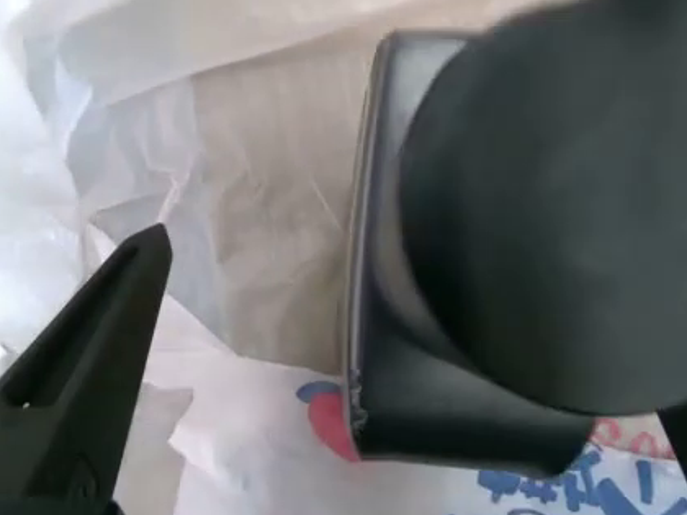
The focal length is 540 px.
### Let me know the depth of the surface at (116, 345). In mm, please.
Approximately 90 millimeters.

### Tell me the distance between the camera and the surface at (242, 504). In mm, please.
Approximately 175 millimeters.

### Give me the range from the camera to the surface at (478, 20). In mm, please.
Approximately 174 millimeters.

### When you look at this photo, can you tell me which of the two, the surface at (74, 404) or the surface at (270, 218), is positioned farther away from the camera that took it?
The surface at (270, 218).

### Is the surface at (591, 501) less than 70 millimeters away from where the picture was taken? True or false?
False.

### What distance separates the surface at (478, 20) from the surface at (74, 404)? In mm, please.
Approximately 162 millimeters.

